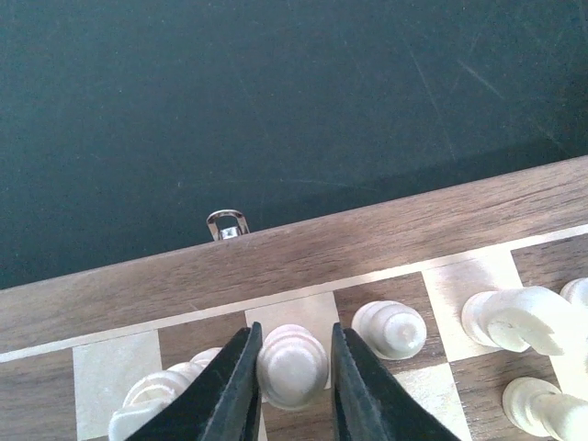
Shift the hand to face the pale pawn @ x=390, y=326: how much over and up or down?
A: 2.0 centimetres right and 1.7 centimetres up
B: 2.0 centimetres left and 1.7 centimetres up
A
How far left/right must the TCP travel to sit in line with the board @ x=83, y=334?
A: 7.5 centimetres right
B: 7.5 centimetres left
B
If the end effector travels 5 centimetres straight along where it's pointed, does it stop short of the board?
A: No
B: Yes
A
